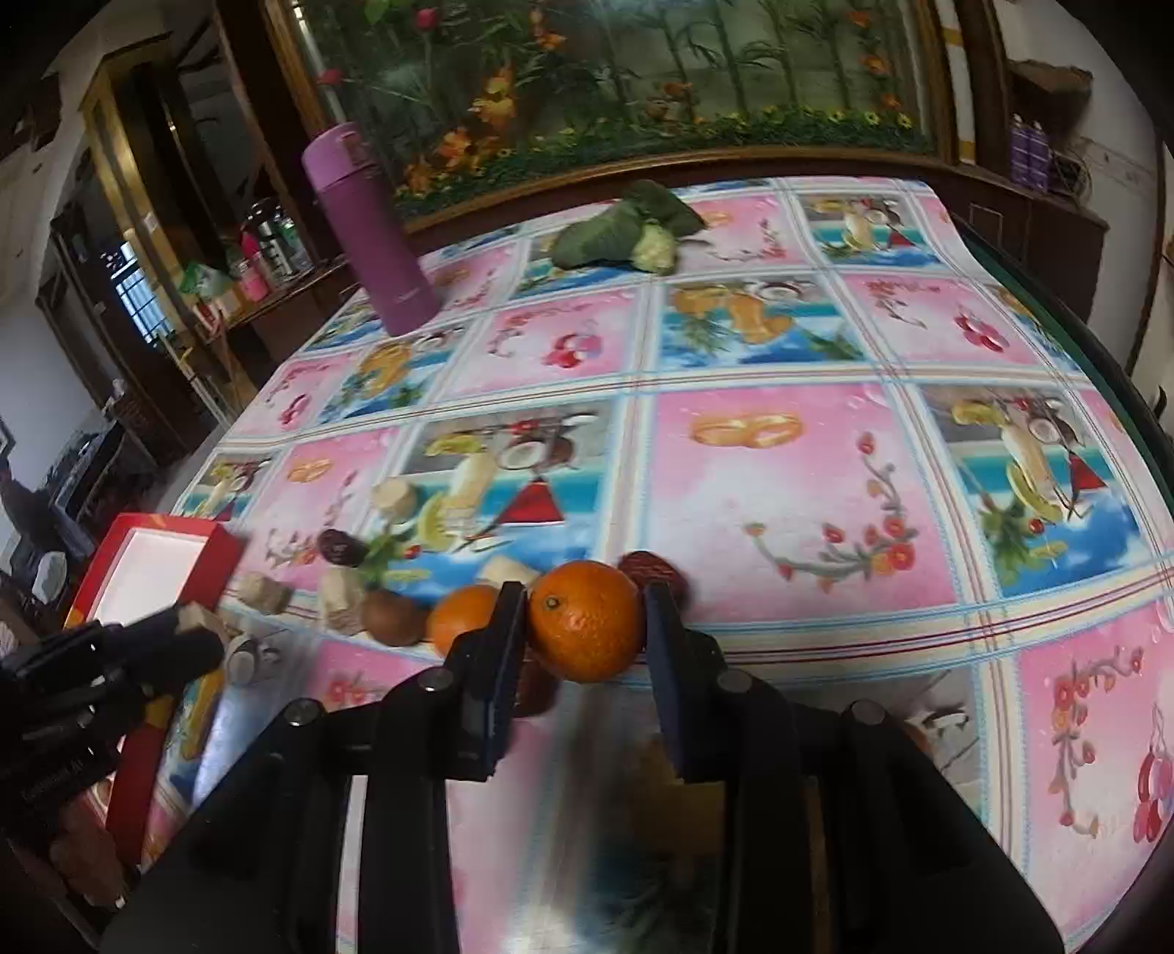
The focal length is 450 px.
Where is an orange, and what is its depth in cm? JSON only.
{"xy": [585, 607], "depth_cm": 10.8}
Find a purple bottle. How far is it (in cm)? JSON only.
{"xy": [352, 187], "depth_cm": 29.8}
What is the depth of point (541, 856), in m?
0.103
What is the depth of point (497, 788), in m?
0.122
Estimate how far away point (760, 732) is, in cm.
6.4
